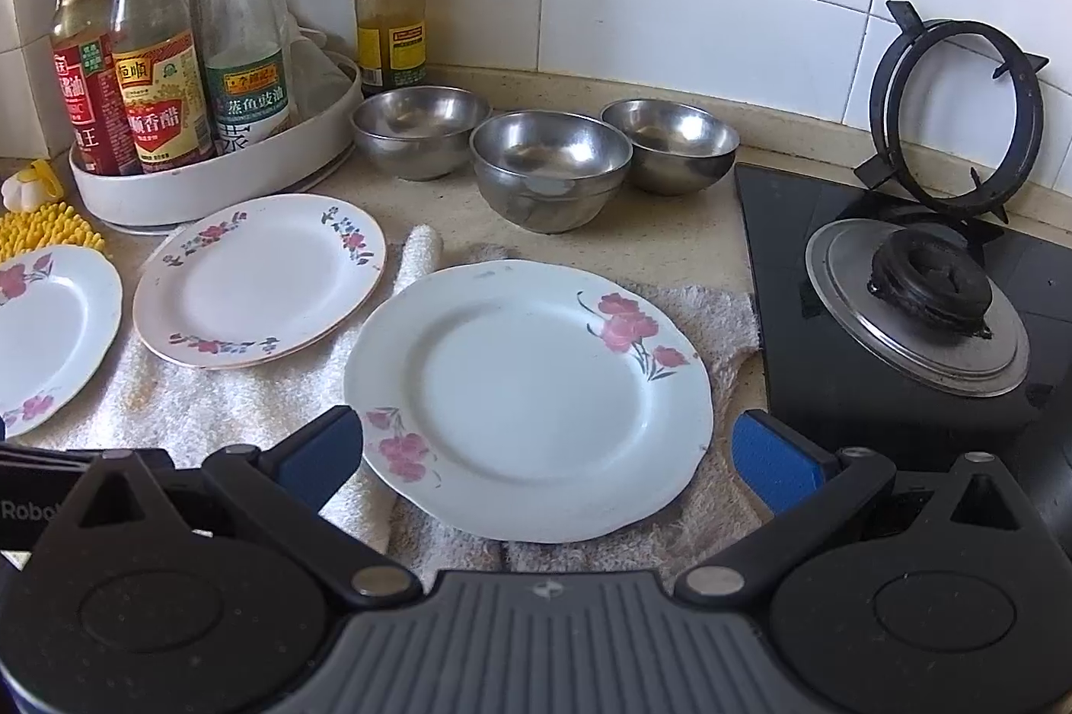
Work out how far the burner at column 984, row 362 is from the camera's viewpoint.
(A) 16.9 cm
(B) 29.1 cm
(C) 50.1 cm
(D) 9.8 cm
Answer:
(B) 29.1 cm
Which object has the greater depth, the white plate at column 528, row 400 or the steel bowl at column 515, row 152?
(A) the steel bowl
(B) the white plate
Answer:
(A) the steel bowl
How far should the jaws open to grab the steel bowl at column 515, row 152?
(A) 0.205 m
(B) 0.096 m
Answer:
(B) 0.096 m
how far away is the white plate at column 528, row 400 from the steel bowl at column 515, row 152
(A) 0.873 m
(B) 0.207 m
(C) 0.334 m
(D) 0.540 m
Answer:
(B) 0.207 m
